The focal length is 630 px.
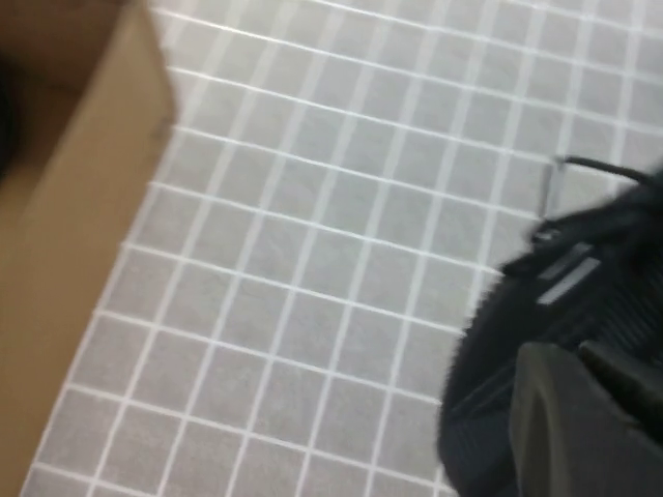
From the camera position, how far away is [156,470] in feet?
1.240

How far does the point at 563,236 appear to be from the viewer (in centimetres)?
25.4

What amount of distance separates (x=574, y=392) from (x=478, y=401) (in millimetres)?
162

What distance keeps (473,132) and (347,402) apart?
8.78 inches

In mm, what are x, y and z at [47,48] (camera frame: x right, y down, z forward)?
(-192, -147, 434)

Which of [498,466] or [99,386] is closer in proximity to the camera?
[498,466]

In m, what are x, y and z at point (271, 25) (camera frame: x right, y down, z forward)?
(-0.045, -0.190, 0.506)

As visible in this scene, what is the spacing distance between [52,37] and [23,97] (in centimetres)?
6.7

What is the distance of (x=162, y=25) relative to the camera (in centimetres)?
50.4

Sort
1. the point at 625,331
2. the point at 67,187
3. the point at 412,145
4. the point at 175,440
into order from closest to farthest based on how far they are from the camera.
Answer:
the point at 625,331
the point at 67,187
the point at 175,440
the point at 412,145

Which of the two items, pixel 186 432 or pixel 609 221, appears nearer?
pixel 609 221

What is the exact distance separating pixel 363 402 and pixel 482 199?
0.169m

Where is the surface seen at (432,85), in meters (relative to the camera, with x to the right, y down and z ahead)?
(0.080, -0.137, 0.487)

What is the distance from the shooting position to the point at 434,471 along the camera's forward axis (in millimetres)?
380

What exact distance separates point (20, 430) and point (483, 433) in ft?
0.850

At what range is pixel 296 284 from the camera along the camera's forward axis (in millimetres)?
423

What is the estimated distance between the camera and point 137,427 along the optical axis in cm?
38.7

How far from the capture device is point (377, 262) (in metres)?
0.430

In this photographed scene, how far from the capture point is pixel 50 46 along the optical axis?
1.410ft

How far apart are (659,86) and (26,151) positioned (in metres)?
0.474

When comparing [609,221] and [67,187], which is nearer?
[609,221]

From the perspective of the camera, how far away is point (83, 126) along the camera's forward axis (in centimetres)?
32.9

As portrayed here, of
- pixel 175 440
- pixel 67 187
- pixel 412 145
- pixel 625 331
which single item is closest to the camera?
pixel 625 331
